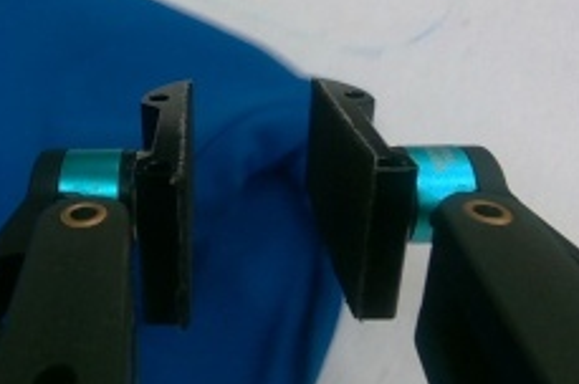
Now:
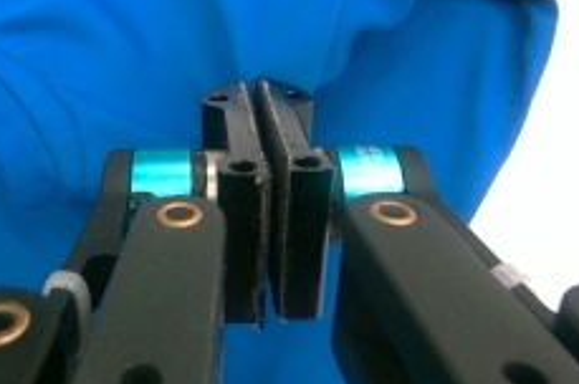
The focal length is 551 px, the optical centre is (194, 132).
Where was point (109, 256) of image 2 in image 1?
on the gripper
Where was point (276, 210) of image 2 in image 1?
on the gripper
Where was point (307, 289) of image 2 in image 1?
on the gripper
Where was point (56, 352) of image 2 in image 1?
on the gripper
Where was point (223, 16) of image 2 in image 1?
hidden
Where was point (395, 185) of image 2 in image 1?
on the gripper
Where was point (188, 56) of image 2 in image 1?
out of view
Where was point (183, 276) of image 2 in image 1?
on the gripper
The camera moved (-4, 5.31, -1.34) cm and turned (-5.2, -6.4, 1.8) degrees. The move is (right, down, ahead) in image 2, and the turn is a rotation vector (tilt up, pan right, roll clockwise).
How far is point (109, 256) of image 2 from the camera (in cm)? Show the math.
Match in image 1: it moves with the camera, so can't triangulate
Depth by eye ≈ 7.6 cm
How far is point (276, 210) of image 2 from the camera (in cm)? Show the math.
Match in image 1: it moves with the camera, so can't triangulate
Depth by eye ≈ 9.2 cm
